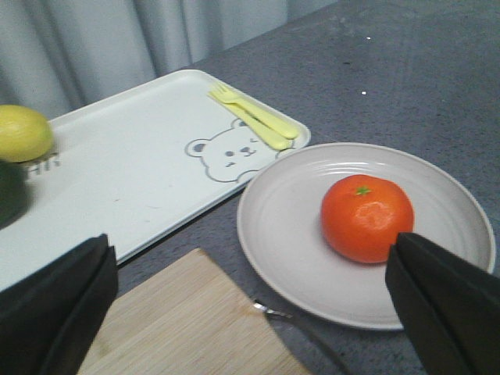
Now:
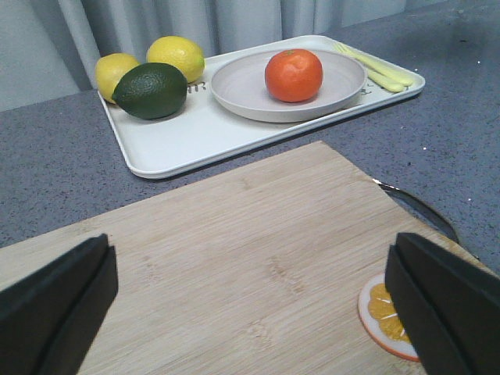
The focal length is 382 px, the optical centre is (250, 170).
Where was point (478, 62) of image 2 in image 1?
[363, 92]
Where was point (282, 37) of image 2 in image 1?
[155, 71]
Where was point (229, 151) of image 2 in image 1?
hidden
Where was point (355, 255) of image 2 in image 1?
out of view
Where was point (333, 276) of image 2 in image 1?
out of view
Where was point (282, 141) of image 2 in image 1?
[154, 246]
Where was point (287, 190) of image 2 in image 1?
[154, 349]
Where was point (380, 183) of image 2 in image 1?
[269, 309]
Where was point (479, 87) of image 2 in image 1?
[366, 130]
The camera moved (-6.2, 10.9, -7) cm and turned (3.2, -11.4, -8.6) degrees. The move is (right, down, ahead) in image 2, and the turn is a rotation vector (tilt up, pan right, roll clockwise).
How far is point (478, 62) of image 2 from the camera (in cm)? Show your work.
Match in image 1: (363, 92)
Lens distortion: small
Corrected for the turn = (363, 92) rotated by (-3.2, 11.4, 8.6) degrees = (460, 133)
Disparity in y = 133 − 62 = 71 px
Pixels from centre = 133 − 170 = -37 px
Depth = (focal length × move down − pixels from centre × move ahead) ÷ disparity = (382 × 10.9 − (-37) × (-7)) ÷ 71 = (4163.8 − 259) ÷ 71 = 3904.8 ÷ 71 = 55.0 cm
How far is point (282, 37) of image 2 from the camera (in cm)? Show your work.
Match in image 1: (155, 71)
Lens distortion: small
Corrected for the turn = (155, 71) rotated by (-3.2, 11.4, 8.6) degrees = (247, 89)
Disparity in y = 89 − 37 = 52 px
Pixels from centre = 89 − 170 = -81 px
Depth = (focal length × move down − pixels from centre × move ahead) ÷ disparity = (382 × 10.9 − (-81) × (-7)) ÷ 52 = (4163.8 − 567) ÷ 52 = 3596.8 ÷ 52 = 69.2 cm
